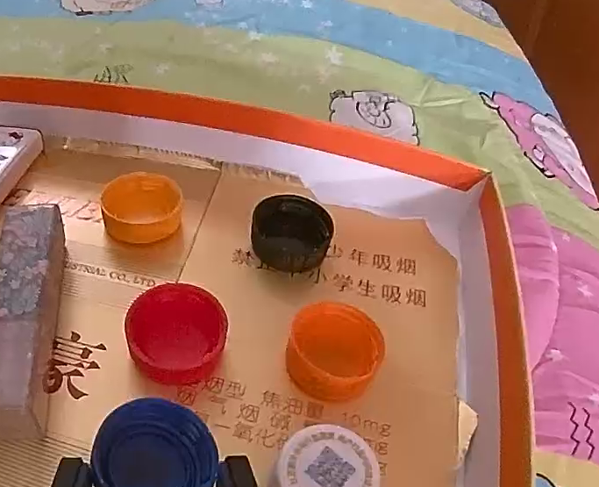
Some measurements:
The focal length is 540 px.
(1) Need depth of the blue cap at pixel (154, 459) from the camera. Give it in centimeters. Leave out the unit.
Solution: 11.7
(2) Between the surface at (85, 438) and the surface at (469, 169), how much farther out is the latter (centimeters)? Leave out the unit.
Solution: 8.4
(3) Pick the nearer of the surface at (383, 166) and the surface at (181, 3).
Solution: surface at (383, 166)
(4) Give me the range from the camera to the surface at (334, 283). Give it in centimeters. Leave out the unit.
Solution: 19.7
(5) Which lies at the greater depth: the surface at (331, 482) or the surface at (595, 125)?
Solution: surface at (595, 125)
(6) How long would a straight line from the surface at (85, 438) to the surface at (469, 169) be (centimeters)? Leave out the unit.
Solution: 17.8
